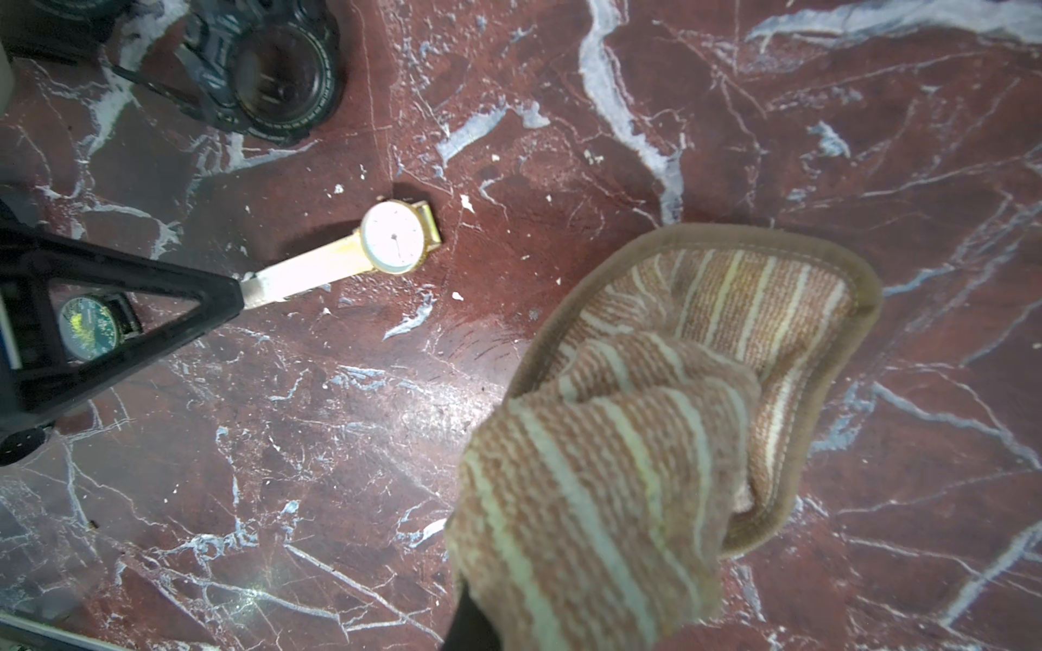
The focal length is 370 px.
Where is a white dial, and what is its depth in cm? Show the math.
Pixel: (392, 229)
Opposite edges: (361, 237), (425, 237)
Apparent size = 425 - 361 = 64 px
Physical size ≈ 2.9 cm
Distance = focal length * physical size / apparent size = 370 * 2.9 / 64 = 16.8 cm
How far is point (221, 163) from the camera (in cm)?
18.9
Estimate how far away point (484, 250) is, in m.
0.17
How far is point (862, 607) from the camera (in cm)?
16.5
